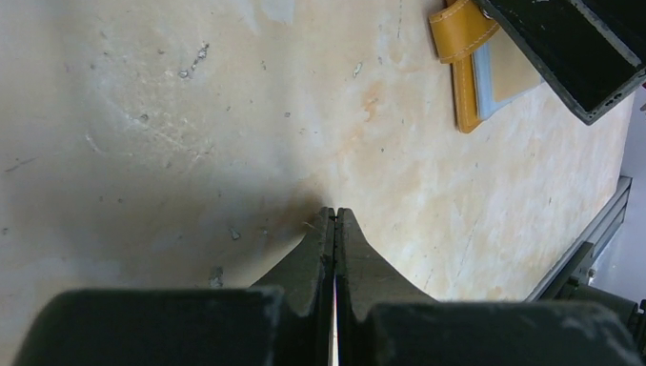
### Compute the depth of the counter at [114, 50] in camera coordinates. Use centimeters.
Approx. 9.3 cm.

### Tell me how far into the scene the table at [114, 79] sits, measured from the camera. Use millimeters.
Approx. 94 mm.

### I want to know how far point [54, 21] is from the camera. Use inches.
Approx. 3.3 in.

